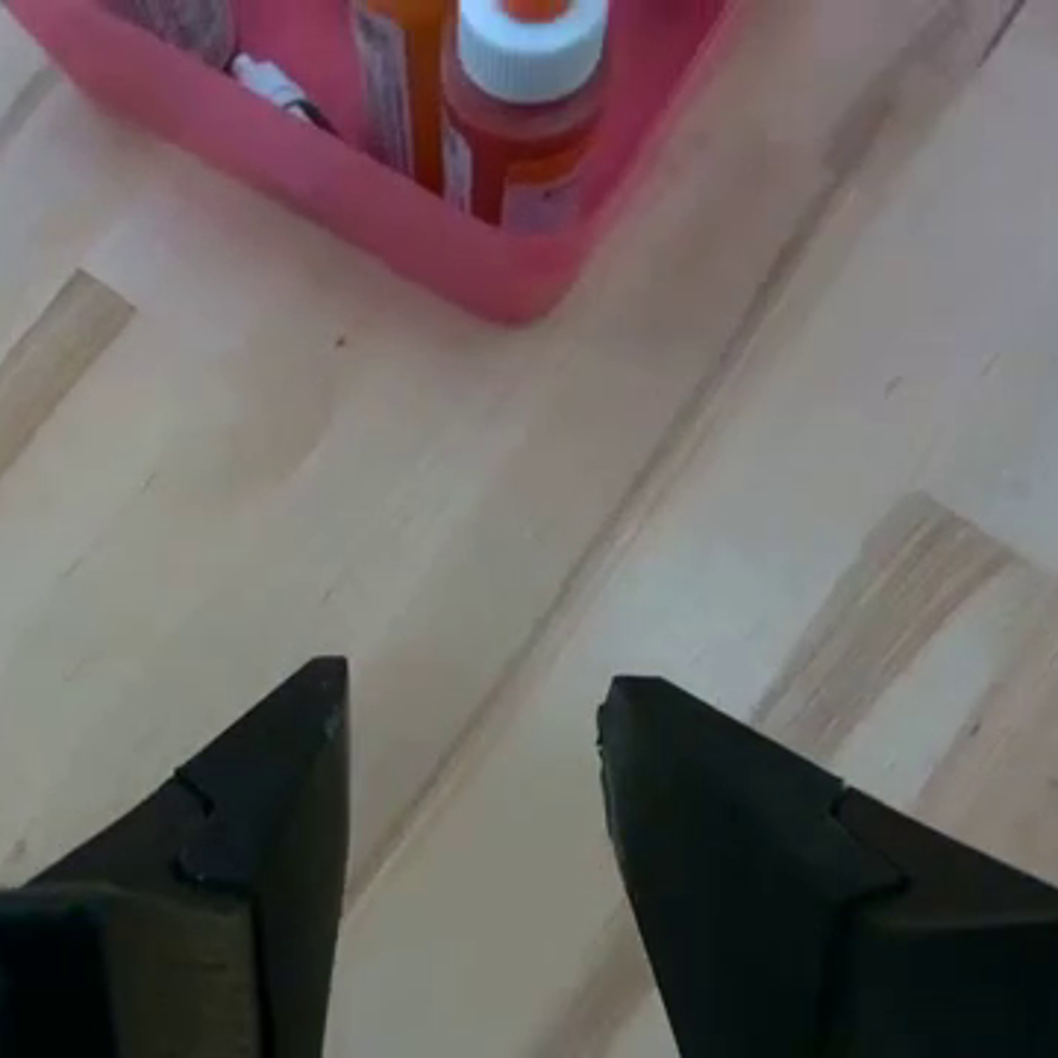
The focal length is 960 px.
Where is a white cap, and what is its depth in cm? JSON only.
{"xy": [530, 60], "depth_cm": 16.8}
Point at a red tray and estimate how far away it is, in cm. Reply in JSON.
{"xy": [504, 274], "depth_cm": 22.2}
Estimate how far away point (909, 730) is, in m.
0.234
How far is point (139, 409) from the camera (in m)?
0.261
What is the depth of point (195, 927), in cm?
4.4
